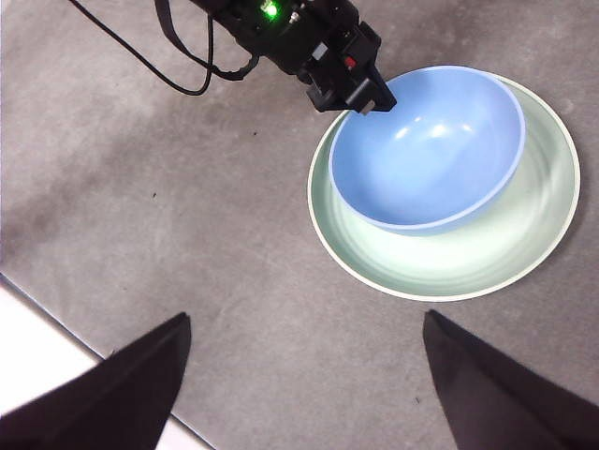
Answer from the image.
Can you see a green plate? (Y/N)
Y
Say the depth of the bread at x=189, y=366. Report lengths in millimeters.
not in view
Say the depth of the blue bowl at x=427, y=145. Report lengths in millimeters.
357
